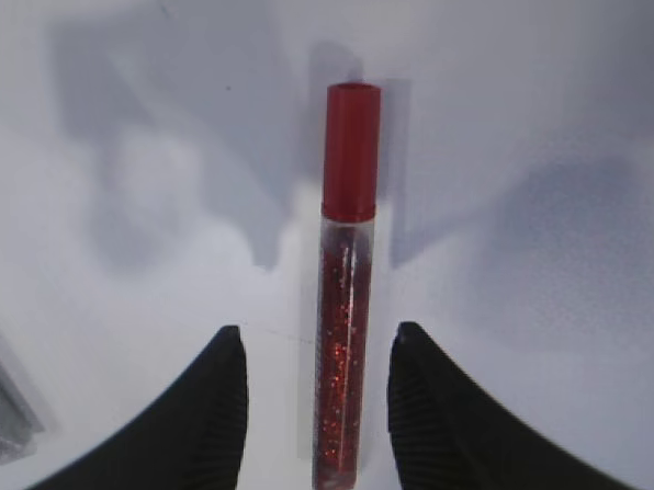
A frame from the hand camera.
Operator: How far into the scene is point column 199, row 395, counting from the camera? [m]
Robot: ~0.087 m
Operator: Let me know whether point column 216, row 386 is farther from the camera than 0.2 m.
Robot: nope
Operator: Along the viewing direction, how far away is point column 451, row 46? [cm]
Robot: ~12.8 cm
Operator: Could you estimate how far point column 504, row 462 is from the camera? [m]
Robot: ~0.070 m
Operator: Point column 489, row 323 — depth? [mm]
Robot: ~161 mm
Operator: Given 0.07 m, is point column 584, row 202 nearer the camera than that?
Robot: nope
